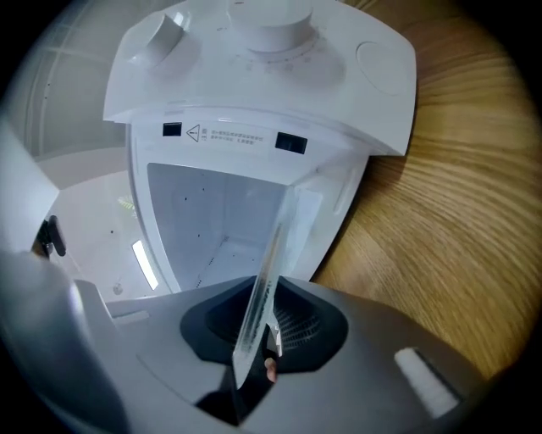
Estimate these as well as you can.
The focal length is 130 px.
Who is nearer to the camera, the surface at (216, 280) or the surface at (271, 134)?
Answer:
the surface at (271, 134)
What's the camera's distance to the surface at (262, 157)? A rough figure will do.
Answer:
9 cm
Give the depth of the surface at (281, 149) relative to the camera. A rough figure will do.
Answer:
9 cm
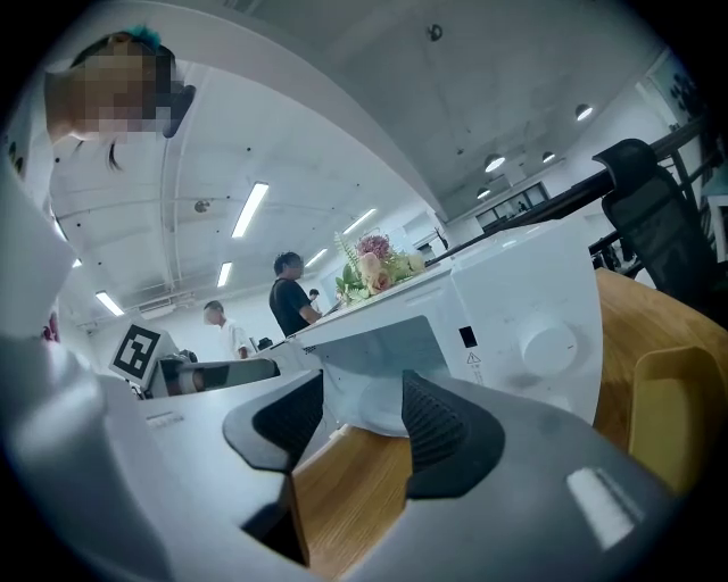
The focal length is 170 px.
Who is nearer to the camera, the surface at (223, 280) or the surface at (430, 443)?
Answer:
the surface at (430, 443)
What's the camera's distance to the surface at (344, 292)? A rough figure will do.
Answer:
33 cm
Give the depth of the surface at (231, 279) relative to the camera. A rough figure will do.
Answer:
415 cm
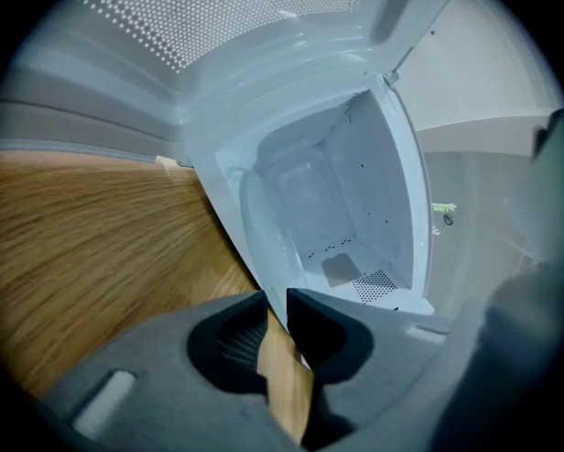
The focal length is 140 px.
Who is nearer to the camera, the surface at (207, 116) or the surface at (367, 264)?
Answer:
the surface at (207, 116)
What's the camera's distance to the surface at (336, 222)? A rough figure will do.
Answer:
38 cm
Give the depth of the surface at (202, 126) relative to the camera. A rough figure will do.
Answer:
9 cm
